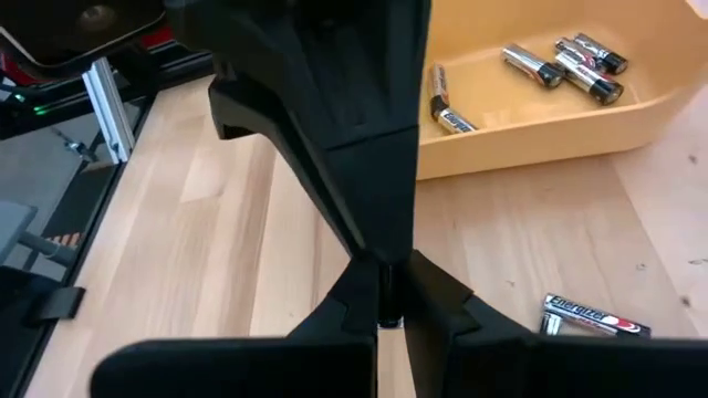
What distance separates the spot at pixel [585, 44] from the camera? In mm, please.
247 mm
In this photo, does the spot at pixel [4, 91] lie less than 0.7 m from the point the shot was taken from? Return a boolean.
true
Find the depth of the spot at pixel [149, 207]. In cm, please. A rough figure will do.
33 cm
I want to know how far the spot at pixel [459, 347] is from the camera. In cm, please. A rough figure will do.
6 cm
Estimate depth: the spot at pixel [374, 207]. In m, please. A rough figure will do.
0.09 m
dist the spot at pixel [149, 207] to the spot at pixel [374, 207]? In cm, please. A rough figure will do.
30 cm
